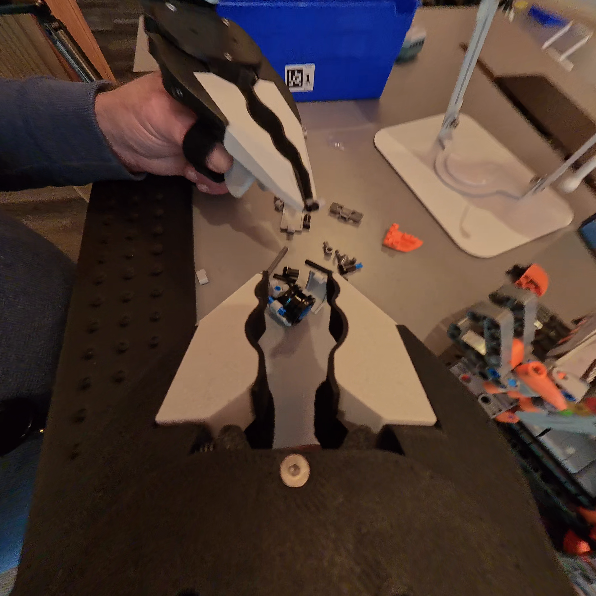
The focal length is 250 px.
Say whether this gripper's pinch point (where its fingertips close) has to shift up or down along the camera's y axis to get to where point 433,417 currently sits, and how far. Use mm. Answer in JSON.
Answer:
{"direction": "down", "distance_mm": 45}

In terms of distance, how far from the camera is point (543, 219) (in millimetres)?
294

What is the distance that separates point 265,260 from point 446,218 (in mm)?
212

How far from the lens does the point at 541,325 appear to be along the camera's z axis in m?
0.153

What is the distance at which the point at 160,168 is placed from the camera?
0.240 m

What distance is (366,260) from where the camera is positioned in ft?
0.862

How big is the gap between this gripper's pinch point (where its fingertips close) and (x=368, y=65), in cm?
36.9

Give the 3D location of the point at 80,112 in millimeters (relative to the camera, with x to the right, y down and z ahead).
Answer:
(-180, -154, 208)

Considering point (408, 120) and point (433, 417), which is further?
point (408, 120)

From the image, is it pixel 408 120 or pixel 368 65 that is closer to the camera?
pixel 368 65

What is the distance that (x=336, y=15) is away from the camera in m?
0.286

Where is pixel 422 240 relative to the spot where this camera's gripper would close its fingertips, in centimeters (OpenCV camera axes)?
(13.7, -4.9, 12.4)

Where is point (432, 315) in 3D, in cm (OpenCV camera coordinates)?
(12.9, 1.7, 24.0)

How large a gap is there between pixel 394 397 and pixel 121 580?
2.45 inches

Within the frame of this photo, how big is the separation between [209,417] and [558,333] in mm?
201

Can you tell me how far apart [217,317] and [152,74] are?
219 millimetres

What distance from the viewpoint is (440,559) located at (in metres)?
0.039

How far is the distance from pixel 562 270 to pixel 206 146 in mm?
367

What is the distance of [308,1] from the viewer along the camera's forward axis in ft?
1.347

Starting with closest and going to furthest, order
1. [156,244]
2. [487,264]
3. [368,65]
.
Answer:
[156,244]
[487,264]
[368,65]

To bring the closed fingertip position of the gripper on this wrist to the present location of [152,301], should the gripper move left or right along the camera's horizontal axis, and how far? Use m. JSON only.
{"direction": "left", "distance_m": 0.122}

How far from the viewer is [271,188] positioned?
6.50 inches

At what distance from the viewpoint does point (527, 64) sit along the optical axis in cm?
45.7

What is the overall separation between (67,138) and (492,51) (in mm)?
702

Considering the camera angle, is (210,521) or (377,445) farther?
(377,445)

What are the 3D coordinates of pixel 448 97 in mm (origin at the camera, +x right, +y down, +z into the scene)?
(239, -319, 398)

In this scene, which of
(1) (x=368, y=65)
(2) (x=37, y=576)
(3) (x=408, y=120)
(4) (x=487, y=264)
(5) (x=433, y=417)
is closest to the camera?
(2) (x=37, y=576)
